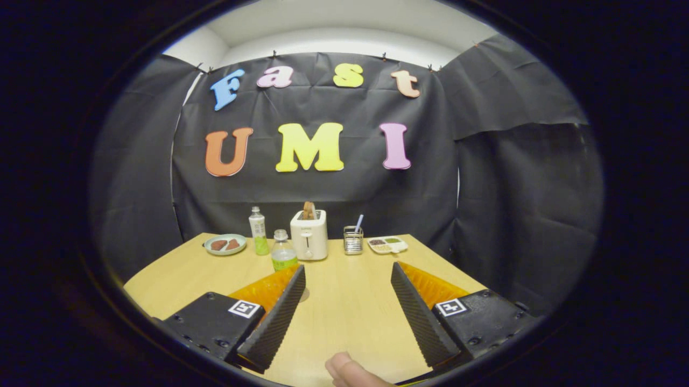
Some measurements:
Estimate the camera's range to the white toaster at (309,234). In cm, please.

56.9

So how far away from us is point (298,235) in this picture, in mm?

569

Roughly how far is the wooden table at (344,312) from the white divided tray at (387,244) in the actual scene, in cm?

41.2

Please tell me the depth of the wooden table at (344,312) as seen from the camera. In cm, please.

32.0

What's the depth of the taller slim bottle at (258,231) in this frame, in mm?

570

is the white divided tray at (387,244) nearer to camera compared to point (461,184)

yep

